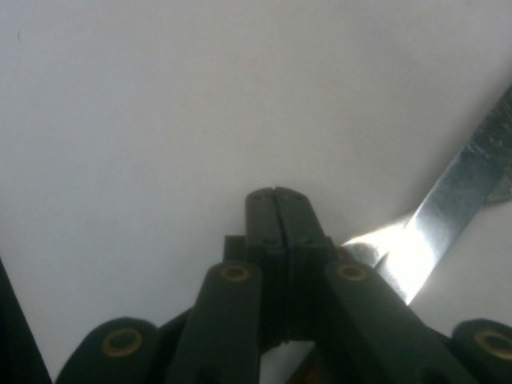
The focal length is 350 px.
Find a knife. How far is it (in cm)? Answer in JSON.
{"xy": [463, 188], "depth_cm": 11.2}
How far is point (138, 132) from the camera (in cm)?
12.3
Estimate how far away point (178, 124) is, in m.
0.123
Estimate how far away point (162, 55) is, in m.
0.128
